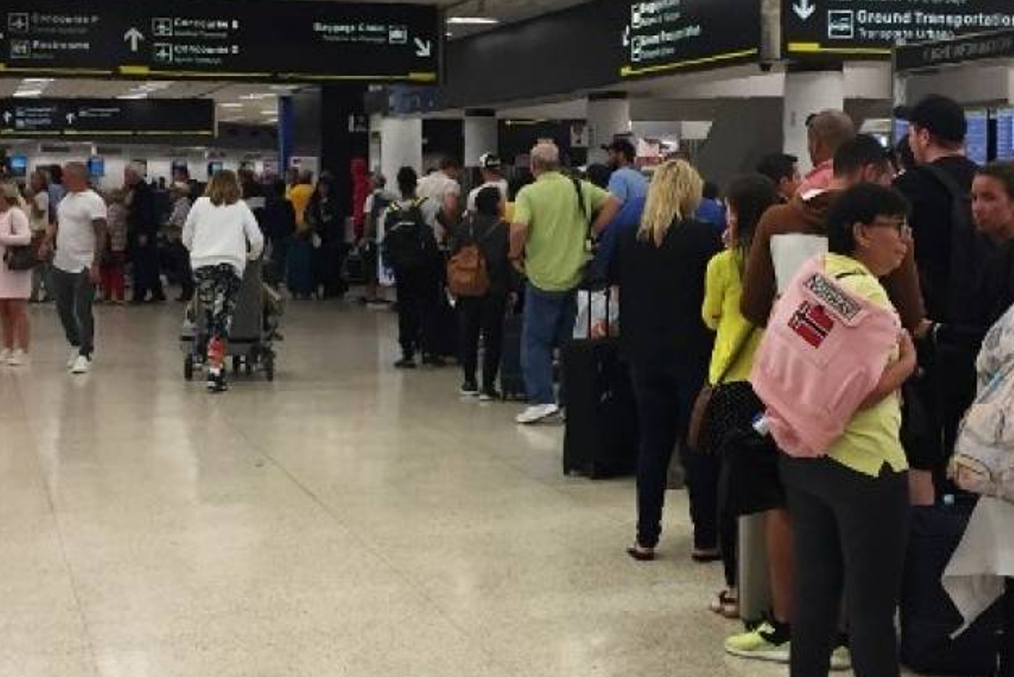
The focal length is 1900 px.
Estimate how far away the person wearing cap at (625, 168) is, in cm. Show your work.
Endpoints: (631, 135), (626, 200)
Physical size ≈ 37.7 cm
Apparent size = √((631 − 626)² + (200 − 135)²) = 65 px
Distance from the camera = focal length × physical size / apparent size = 1900 × 37.7 / 65 = 1102.0 cm
